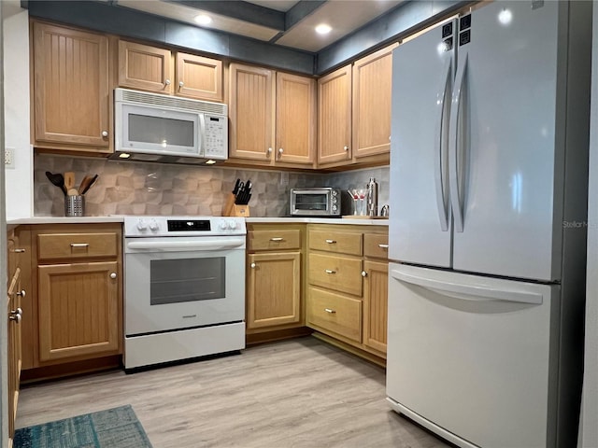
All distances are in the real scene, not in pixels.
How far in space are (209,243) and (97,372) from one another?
1.06 m

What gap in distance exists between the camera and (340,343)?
3.11m

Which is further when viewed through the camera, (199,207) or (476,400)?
(199,207)

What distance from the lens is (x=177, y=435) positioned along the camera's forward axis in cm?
189

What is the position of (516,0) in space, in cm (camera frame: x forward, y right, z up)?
(154, 80, 82)

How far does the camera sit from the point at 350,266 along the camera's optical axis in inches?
111

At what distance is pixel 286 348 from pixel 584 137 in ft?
7.68

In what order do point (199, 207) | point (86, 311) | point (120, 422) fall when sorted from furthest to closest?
point (199, 207) → point (86, 311) → point (120, 422)

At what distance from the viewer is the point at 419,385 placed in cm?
194

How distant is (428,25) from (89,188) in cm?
253

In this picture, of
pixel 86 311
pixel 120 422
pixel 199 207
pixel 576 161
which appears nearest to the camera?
pixel 576 161

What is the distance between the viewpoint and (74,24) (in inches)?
106

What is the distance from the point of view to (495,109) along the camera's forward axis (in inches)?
63.0

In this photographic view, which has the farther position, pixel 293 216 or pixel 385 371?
pixel 293 216

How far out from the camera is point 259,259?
311cm

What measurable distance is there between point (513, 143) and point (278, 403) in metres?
1.67

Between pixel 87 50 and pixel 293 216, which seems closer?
pixel 87 50

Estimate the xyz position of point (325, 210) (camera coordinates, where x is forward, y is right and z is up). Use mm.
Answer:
(3529, 224, 114)

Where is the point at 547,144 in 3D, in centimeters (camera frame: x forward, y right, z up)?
(144, 85, 27)

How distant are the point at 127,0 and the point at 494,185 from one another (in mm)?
2562

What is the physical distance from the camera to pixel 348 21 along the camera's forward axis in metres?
3.04

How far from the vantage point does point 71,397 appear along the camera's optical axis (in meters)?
2.28

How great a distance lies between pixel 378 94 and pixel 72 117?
6.84 feet
